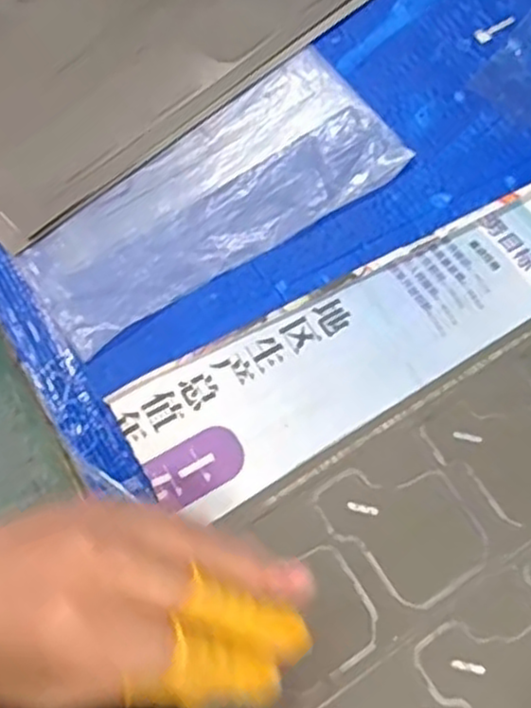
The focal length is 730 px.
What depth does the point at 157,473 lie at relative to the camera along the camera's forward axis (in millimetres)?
342

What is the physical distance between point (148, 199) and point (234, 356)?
102 mm

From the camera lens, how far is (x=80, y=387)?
1.178 feet

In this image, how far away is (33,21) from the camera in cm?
43.3

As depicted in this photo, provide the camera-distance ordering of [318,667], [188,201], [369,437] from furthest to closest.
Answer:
[188,201], [369,437], [318,667]

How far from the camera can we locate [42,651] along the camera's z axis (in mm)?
248

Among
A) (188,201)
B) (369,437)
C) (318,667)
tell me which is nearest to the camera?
(318,667)

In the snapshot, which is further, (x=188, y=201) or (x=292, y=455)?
(x=188, y=201)

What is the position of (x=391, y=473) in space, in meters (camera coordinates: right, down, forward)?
(0.060, 0.056, 0.355)

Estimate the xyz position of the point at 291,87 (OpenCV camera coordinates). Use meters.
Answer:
(0.015, -0.161, 0.429)

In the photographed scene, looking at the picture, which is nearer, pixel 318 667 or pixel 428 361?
pixel 318 667

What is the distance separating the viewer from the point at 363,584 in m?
0.338

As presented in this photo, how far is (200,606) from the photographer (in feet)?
0.883

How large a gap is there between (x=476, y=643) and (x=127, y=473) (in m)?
0.173

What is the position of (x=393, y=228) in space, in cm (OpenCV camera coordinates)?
(7.1, -7.0, 40.3)

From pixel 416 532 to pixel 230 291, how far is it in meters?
0.149

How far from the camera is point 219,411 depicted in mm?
357

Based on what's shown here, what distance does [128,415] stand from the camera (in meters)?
0.355

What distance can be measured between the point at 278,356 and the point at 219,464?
0.202ft

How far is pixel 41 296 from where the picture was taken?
371 mm

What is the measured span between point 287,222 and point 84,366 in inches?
5.20
